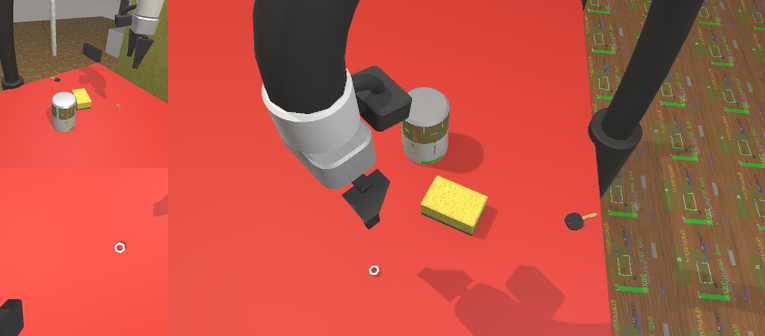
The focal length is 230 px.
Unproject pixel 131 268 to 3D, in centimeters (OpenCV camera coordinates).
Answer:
(6.5, 2.2, 31.1)

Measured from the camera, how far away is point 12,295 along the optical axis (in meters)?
0.338

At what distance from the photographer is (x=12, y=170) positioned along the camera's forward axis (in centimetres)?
30.3

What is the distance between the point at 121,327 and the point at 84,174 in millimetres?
219

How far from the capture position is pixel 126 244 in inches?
12.03

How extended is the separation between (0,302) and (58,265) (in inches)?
4.05

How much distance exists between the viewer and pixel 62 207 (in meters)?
0.305

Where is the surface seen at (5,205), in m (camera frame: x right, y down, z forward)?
(-0.104, -0.062, 0.313)

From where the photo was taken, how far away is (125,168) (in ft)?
0.942

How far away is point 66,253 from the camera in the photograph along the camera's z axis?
0.317 m

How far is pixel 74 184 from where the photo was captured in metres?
0.298

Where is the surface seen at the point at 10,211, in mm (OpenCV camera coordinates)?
(-98, -55, 314)

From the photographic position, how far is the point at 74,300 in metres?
0.329

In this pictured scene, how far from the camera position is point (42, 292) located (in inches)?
13.07
